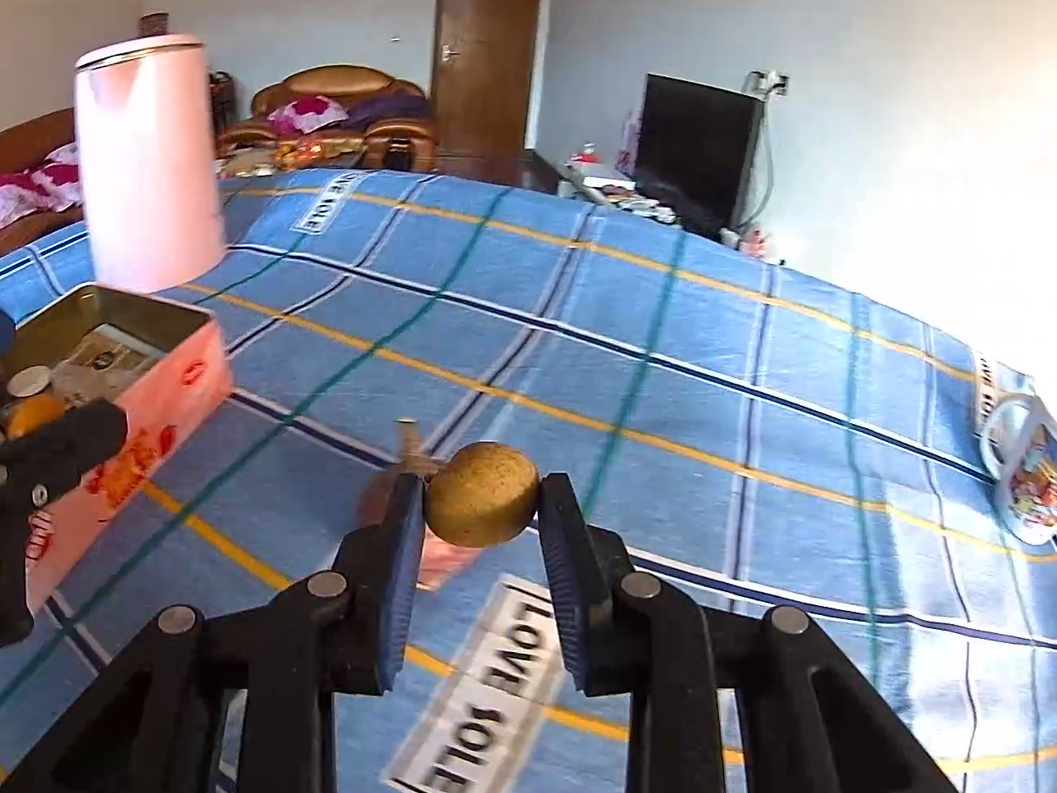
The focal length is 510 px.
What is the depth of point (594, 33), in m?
2.748
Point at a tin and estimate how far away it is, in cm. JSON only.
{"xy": [177, 380], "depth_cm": 22.4}
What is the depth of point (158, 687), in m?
0.046
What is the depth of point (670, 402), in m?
0.293
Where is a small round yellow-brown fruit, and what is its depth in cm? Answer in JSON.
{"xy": [482, 493], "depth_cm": 10.7}
